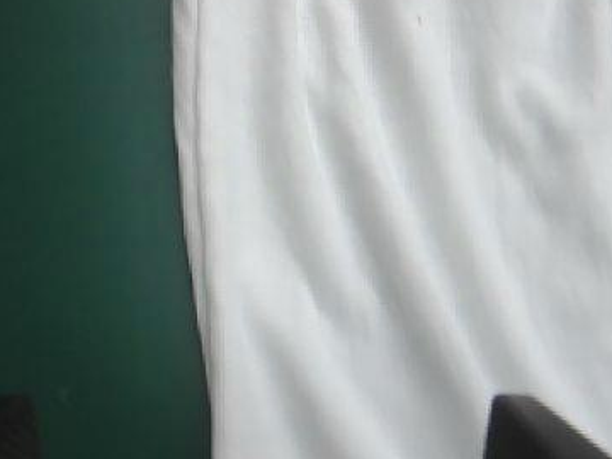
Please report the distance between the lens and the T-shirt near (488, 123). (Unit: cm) 27.2
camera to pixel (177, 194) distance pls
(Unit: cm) 25.6
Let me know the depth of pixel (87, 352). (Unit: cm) 24.1
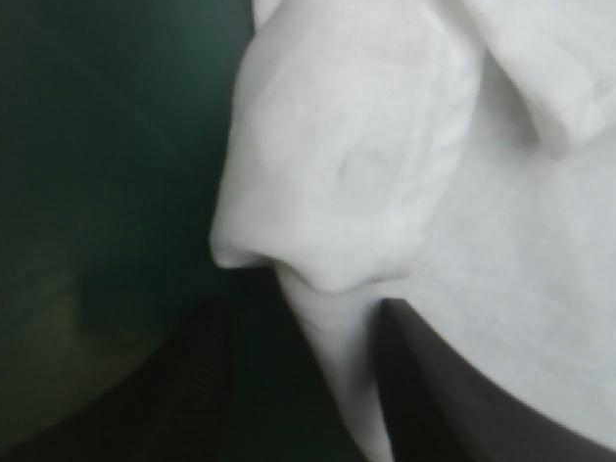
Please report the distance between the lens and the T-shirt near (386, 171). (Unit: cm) 10.6
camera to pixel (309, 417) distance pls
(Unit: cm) 12.9
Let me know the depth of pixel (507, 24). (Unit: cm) 9.9
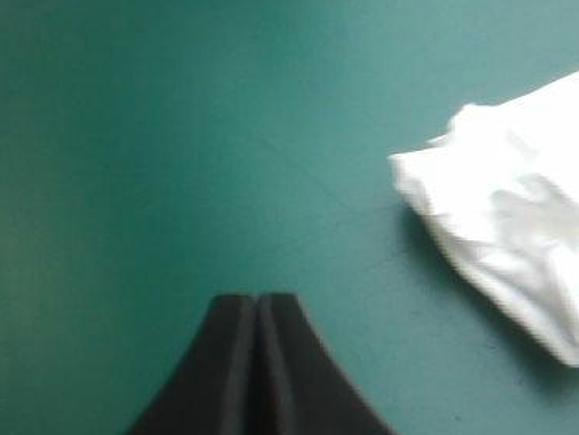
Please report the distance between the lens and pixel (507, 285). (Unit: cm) 47.5
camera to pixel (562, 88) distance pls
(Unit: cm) 52.1
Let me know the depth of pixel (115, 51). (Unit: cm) 61.5
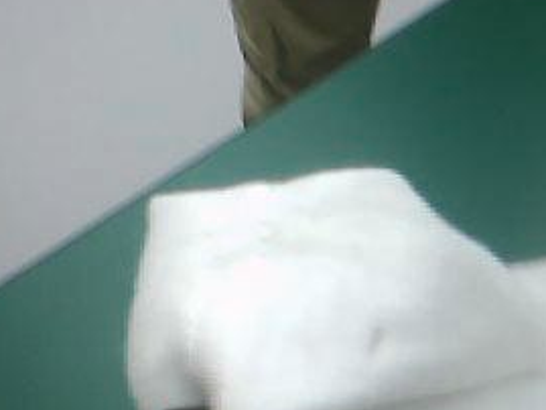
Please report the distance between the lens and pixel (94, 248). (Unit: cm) 63.7
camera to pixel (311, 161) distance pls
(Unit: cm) 65.0
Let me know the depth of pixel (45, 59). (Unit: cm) 192.0
